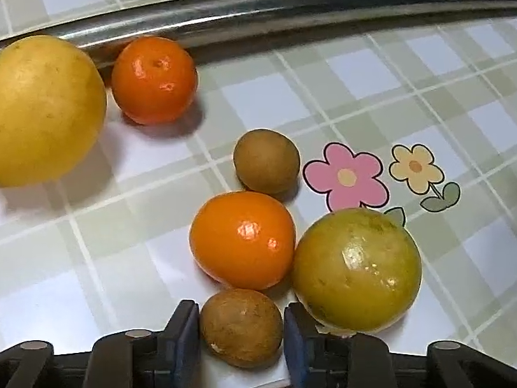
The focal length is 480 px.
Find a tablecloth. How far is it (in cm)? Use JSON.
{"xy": [471, 126], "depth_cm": 23.3}
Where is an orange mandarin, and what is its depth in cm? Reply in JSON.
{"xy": [243, 239], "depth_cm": 15.2}
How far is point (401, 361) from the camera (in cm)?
9.4
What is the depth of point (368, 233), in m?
0.147
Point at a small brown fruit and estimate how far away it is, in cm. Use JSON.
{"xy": [242, 328], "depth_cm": 14.1}
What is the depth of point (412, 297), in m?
0.149
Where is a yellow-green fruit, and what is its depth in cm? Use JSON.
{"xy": [356, 269], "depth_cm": 14.3}
